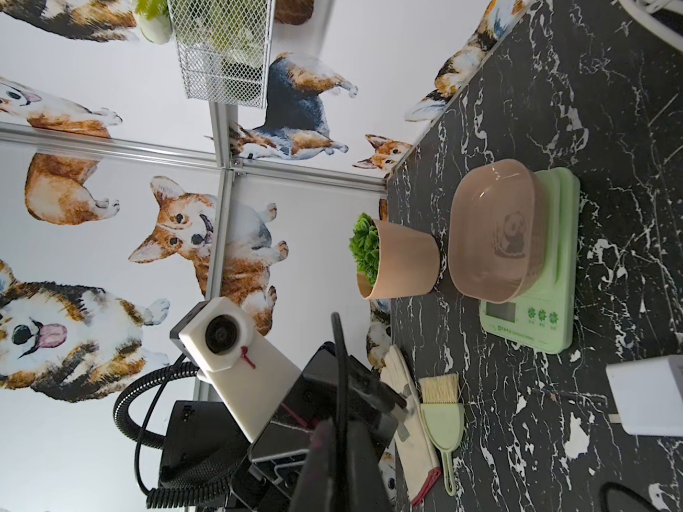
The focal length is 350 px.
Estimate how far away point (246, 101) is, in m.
0.500
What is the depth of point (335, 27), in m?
0.547
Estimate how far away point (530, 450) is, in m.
0.401
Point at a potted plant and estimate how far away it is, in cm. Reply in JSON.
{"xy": [395, 253], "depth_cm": 58.3}
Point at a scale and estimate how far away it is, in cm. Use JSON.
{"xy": [531, 321], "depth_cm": 38.9}
